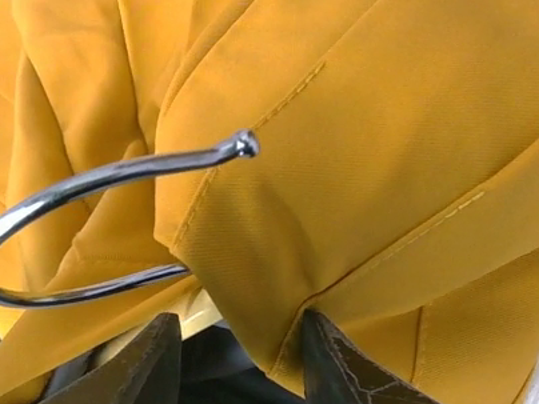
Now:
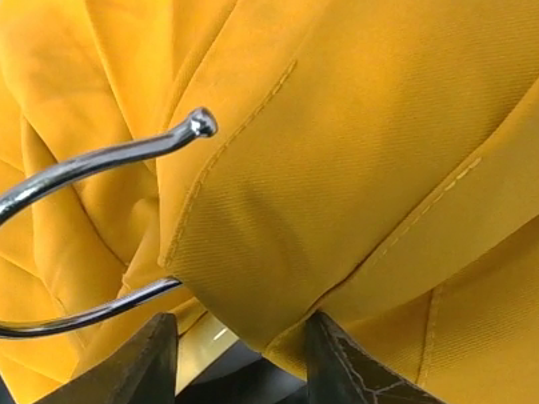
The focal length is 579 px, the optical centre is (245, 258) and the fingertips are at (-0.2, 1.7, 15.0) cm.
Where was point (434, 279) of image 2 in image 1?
[426, 293]
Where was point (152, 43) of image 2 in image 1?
[173, 3]
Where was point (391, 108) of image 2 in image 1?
[409, 130]
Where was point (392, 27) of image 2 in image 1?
[423, 52]
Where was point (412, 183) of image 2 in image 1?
[417, 204]
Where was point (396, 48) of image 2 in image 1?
[423, 73]
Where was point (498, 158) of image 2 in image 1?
[500, 194]
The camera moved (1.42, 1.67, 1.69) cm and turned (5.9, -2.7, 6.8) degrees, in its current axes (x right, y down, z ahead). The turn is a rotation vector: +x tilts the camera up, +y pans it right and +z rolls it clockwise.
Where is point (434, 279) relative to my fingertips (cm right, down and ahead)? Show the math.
In image 1: (426, 293)
Lens distortion: small
Corrected for the turn = (426, 293) rotated by (-5.9, 2.7, -6.8) degrees = (465, 330)
Shift in y = 330 - 279 = 51 px
Pixels from centre = 330 - 258 = 72 px
Depth = (focal length * move down - pixels from centre * move ahead) / shift = (579 * 1.67 - 72 * 1.69) / 51 = (966.93 - 121.68) / 51 = 845.25 / 51 = 16.6 cm
Right of the camera = (x - centre x) * depth / focal length = (434 - 245) * 16.6 / 579 = 5.4 cm
Down from the camera = (y - centre y) * depth / focal length = (279 - 258) * 16.6 / 579 = 0.6 cm
From the fingertips = (right, down, depth) - fingertips = (5.4, 0.6, 16.6) - (-0.2, 1.7, 15.0) = (5.6, -1.1, 1.6) cm
Is that point where the fingertips would close? no
